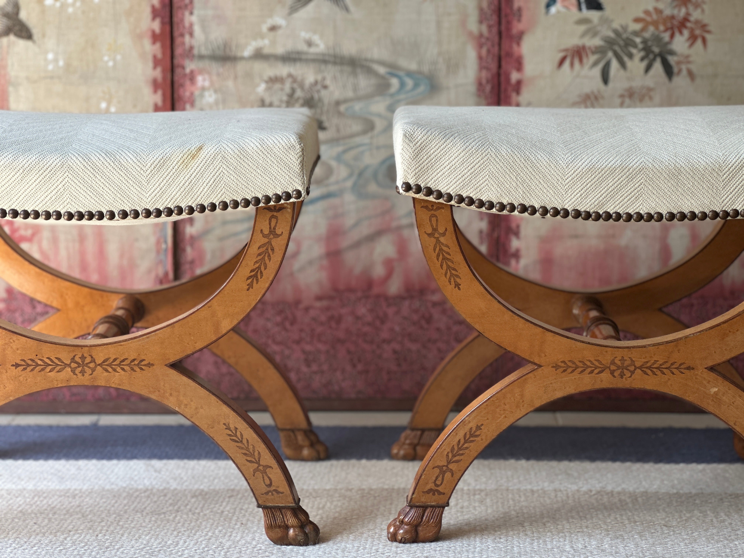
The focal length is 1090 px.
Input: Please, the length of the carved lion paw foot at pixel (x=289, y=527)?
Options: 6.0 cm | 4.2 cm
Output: 6.0 cm
